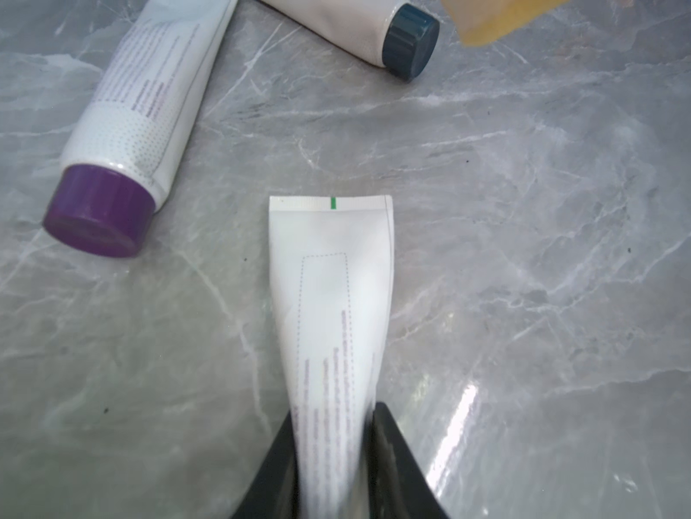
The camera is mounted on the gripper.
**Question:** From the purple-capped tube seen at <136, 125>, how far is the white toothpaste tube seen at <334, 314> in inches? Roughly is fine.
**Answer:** Around 4 inches.

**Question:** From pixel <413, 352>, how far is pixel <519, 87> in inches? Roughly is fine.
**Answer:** Around 6 inches.

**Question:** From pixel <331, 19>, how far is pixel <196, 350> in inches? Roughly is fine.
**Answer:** Around 7 inches.

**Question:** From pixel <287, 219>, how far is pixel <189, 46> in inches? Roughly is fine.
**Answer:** Around 4 inches.

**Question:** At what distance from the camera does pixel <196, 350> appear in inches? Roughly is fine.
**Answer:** Pixel <196, 350> sits about 4 inches away.

